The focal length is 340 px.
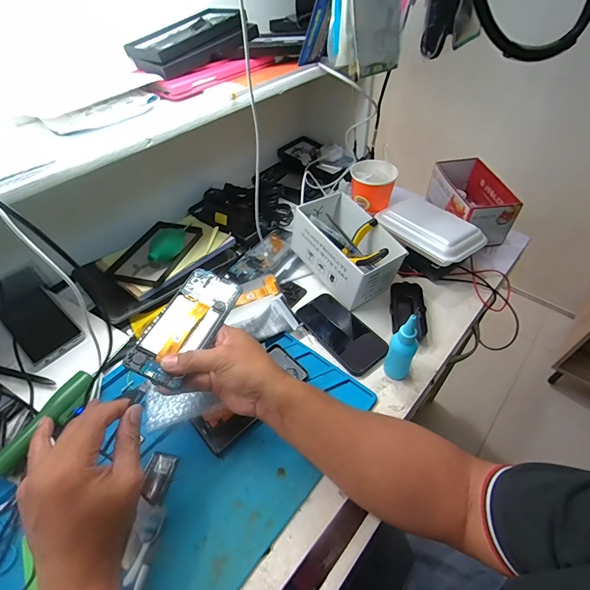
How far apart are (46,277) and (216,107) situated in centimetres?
41.7

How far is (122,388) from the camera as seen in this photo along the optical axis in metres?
0.489

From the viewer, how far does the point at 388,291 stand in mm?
580

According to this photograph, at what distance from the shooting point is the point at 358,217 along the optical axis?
0.586 m

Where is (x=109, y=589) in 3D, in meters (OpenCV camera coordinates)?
(-0.147, 0.232, 0.268)

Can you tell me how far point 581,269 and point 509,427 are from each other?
2.282 feet

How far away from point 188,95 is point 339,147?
0.420 metres

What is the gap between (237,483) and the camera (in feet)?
1.329

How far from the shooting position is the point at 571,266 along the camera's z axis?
132.0 cm

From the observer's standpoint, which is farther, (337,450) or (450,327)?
(450,327)

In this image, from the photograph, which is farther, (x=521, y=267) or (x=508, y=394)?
(x=521, y=267)

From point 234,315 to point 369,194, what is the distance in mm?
335

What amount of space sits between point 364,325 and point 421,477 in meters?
0.242

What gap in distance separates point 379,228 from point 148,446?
46.6 cm

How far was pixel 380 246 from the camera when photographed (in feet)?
1.873

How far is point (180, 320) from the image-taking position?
41.1cm

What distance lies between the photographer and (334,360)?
515mm

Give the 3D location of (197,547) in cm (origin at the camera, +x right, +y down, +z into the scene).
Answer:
(-10.5, 27.2, 36.6)

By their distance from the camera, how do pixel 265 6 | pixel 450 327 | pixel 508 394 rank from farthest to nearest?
pixel 508 394, pixel 265 6, pixel 450 327

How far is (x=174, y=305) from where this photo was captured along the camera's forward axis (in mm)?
423

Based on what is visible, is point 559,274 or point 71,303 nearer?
point 71,303

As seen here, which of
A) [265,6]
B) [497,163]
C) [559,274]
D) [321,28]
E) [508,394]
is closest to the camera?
[321,28]

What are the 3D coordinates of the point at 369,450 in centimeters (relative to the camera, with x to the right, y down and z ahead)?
(7.7, 16.1, 35.1)
